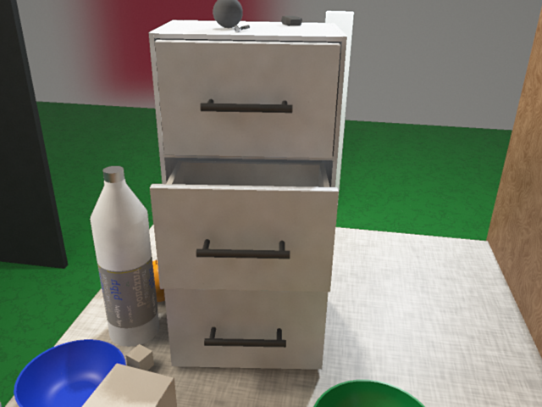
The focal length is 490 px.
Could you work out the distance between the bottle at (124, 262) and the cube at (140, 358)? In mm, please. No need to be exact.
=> 155
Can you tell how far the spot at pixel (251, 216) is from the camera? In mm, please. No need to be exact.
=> 649
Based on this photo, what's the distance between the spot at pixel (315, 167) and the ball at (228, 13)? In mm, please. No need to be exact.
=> 271
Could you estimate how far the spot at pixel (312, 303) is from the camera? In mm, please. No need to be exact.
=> 736
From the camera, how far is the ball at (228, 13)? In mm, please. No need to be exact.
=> 687
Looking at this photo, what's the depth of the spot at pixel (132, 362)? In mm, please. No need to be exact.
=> 783
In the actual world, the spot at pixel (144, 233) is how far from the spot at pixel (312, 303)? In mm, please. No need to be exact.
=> 287
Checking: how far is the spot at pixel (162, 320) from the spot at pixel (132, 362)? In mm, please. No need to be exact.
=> 134
